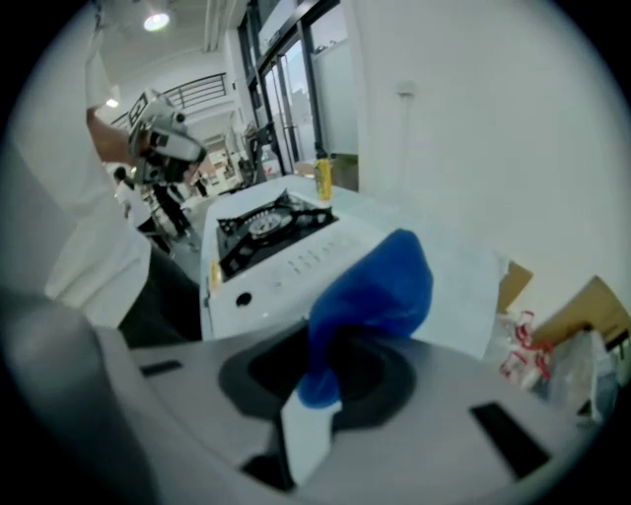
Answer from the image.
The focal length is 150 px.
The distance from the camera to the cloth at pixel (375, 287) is 8.5 cm.
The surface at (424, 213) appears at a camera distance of 84.4 cm.
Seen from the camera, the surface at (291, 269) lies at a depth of 18.0 cm.
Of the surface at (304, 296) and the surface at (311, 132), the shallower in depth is the surface at (304, 296).
